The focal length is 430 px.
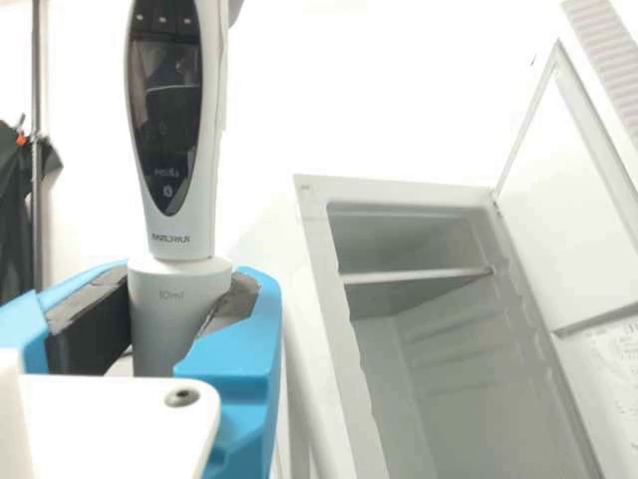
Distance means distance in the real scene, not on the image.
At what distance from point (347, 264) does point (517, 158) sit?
0.279 metres

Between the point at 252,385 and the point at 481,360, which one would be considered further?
the point at 481,360

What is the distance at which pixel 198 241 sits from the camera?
0.371ft

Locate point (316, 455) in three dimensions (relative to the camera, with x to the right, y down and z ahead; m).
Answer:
(-0.007, 0.219, 0.442)

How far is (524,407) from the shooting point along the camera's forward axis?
0.560 metres

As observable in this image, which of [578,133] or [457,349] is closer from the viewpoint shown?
[578,133]

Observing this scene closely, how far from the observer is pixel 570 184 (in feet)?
1.228

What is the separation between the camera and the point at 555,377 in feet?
1.721

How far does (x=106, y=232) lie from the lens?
48.83 inches

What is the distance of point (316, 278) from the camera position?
438mm

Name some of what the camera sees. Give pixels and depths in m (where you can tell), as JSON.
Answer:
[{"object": "dark display", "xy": [167, 114]}, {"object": "pale barrel", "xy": [177, 304], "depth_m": 0.110}]

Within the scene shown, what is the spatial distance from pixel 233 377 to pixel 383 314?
670 millimetres

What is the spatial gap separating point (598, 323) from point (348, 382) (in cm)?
23.2

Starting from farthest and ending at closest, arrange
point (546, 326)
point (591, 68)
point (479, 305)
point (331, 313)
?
point (479, 305) → point (546, 326) → point (331, 313) → point (591, 68)

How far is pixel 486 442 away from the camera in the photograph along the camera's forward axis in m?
0.610

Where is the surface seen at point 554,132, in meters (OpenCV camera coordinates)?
(0.197, -0.091, 0.374)

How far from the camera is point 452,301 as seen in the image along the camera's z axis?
0.655 m

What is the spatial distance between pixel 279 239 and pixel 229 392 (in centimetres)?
42.8
